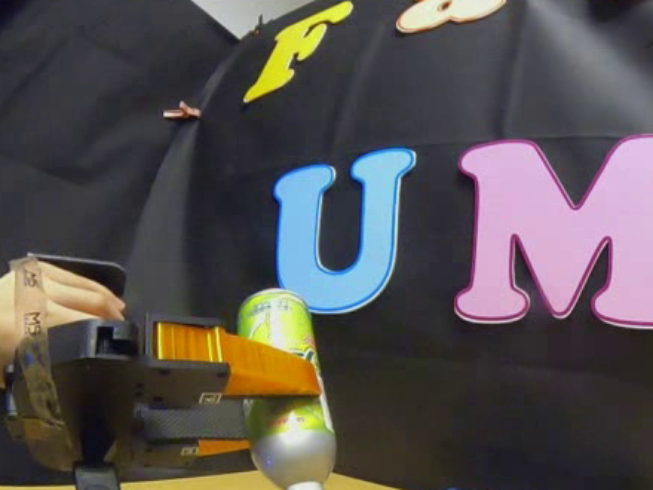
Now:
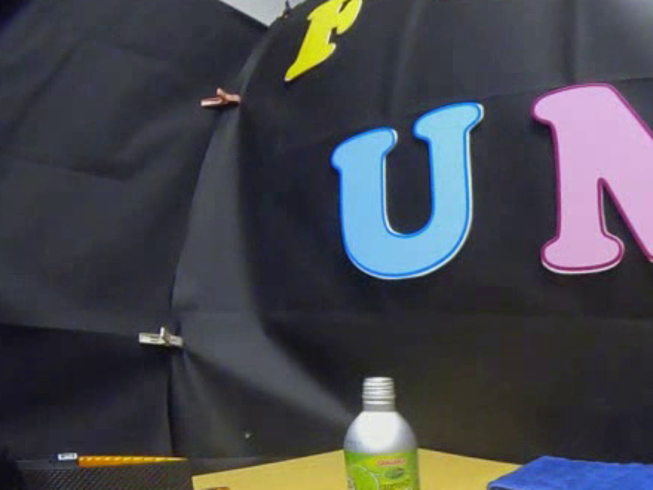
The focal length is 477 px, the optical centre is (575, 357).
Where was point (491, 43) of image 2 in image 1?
[434, 89]
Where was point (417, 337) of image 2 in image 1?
[337, 371]
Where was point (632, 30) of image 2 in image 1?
[565, 87]
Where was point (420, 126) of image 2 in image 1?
[357, 167]
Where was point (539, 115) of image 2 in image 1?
[465, 167]
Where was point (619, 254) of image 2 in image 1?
[525, 307]
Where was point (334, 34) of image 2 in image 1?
[295, 60]
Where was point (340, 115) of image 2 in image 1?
[288, 144]
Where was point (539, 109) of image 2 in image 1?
[466, 161]
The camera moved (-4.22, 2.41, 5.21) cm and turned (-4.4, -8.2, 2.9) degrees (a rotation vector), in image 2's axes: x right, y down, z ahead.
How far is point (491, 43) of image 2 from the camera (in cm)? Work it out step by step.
In image 1: (434, 89)
Lens distortion: too large to triangulate
Estimated depth: about 69.1 cm
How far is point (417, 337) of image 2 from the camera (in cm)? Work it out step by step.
In image 1: (337, 371)
Lens distortion: too large to triangulate
Estimated depth: about 82.8 cm
